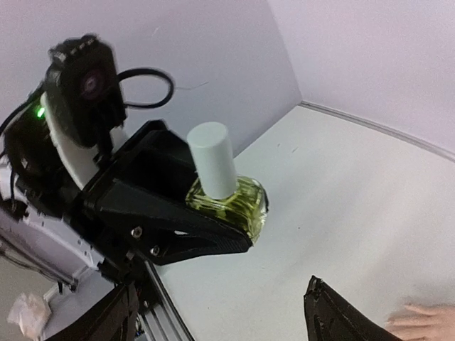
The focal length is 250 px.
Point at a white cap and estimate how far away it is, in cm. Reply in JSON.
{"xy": [209, 141], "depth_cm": 9.1}
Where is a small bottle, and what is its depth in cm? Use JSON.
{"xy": [234, 199], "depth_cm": 11.4}
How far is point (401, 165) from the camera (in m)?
0.48
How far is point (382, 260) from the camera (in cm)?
37.3
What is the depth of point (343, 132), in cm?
64.2
